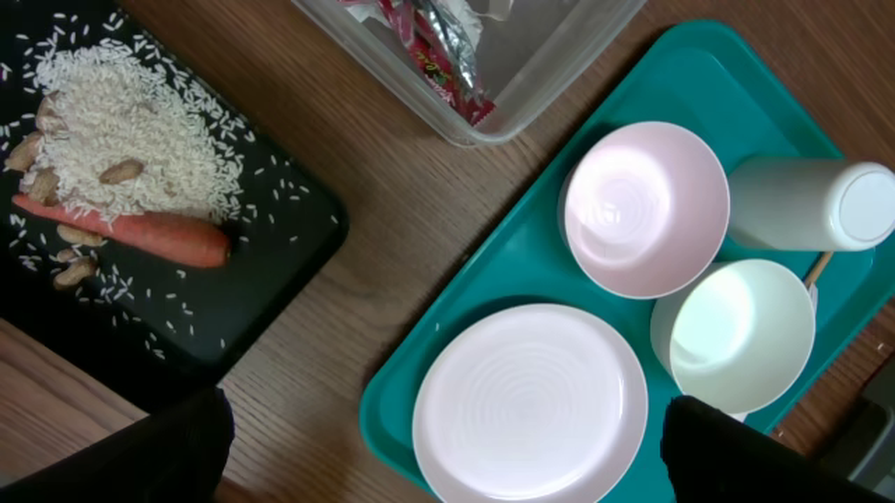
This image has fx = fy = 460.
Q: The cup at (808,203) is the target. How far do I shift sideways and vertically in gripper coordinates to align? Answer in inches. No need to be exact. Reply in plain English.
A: It's 9in to the right and 1in down in the gripper's frame.
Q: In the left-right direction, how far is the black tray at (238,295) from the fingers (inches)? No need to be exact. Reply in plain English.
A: Roughly 6in to the left for the black tray.
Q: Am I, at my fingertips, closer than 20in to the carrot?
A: Yes
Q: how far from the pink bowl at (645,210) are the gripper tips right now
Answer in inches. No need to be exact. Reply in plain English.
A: 12in from the fingertips.
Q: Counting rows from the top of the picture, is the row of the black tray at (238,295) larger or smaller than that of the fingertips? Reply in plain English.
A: The row number is smaller for the black tray at (238,295).
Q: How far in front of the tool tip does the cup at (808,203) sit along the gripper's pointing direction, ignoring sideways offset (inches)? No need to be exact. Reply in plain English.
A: Around 8in forward.
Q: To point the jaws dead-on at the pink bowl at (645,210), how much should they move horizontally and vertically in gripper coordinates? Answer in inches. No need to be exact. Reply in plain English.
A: You'd move 6in to the right and 2in down.
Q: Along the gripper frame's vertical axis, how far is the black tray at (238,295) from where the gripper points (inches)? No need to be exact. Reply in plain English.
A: Move the gripper 4in down.
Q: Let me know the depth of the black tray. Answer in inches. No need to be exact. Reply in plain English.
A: Depth: 13in.
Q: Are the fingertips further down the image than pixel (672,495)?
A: No.
